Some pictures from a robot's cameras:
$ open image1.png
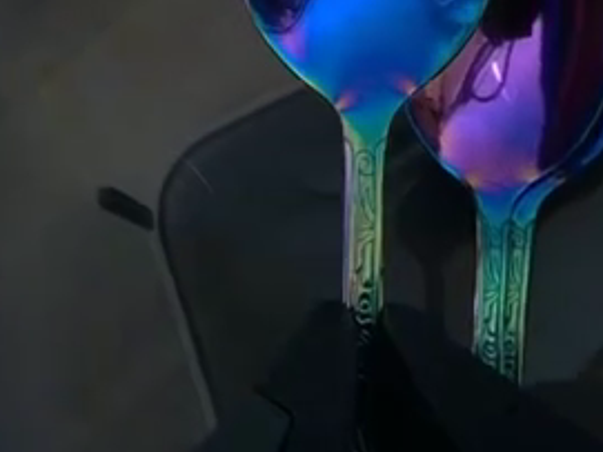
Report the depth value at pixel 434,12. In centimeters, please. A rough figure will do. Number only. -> 11
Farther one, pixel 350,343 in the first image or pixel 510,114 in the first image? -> pixel 510,114 in the first image
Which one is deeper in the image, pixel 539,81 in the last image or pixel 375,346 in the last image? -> pixel 539,81 in the last image
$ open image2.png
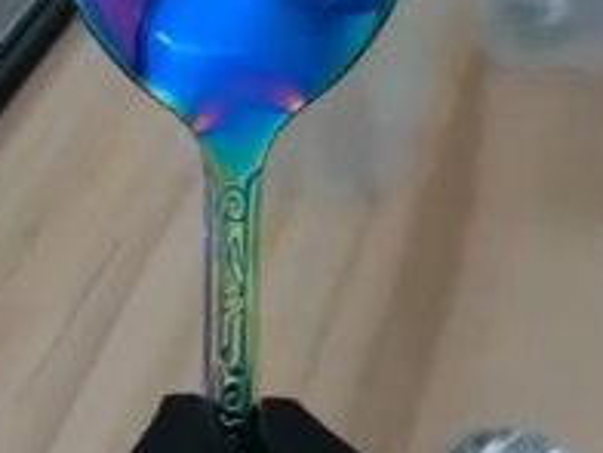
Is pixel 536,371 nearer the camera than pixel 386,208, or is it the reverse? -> pixel 536,371
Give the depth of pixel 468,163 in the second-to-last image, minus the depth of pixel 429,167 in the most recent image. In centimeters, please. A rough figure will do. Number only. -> -40
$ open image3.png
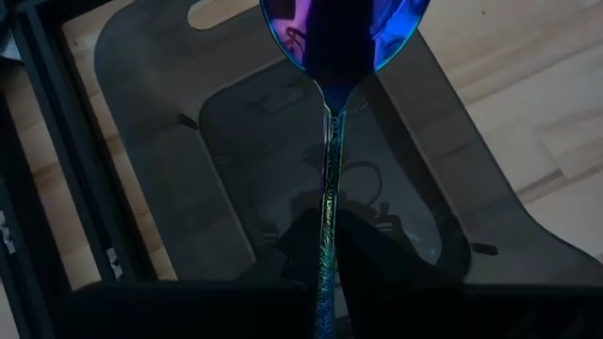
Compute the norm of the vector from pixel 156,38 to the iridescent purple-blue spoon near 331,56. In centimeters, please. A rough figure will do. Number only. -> 17
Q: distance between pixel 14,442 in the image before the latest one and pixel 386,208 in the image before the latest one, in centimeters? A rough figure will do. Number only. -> 22
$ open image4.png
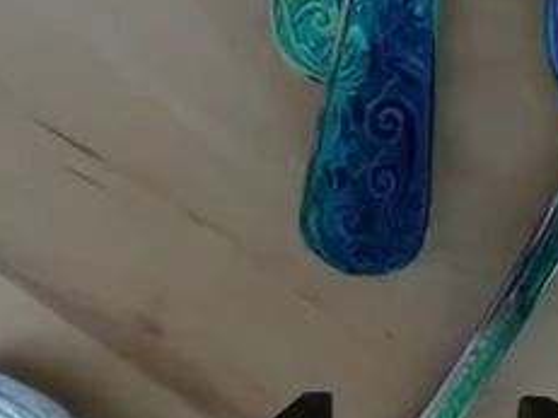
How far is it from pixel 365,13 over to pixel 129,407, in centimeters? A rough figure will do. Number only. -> 9
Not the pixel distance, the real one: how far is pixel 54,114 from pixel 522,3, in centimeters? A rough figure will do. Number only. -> 8
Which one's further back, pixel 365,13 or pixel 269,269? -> pixel 269,269
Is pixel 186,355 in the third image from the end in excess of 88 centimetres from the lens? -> Nope.
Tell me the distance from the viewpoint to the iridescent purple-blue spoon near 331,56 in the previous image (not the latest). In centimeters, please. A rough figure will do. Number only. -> 9
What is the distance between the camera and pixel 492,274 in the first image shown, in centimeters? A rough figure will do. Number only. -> 13
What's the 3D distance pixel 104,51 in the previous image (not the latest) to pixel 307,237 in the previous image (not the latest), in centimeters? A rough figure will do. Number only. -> 22
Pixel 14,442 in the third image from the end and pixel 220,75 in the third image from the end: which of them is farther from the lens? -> pixel 14,442 in the third image from the end
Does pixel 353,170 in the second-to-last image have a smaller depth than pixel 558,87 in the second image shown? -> Yep.
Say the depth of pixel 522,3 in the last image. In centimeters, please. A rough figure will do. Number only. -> 11
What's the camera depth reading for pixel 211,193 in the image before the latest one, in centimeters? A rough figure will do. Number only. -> 20
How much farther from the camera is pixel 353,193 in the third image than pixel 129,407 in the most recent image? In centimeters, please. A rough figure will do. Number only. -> 4
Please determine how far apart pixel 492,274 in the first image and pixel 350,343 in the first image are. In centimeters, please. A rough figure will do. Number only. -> 5
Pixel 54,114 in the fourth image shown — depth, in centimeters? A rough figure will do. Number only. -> 14
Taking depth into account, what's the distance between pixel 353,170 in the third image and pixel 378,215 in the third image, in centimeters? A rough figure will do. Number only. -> 3
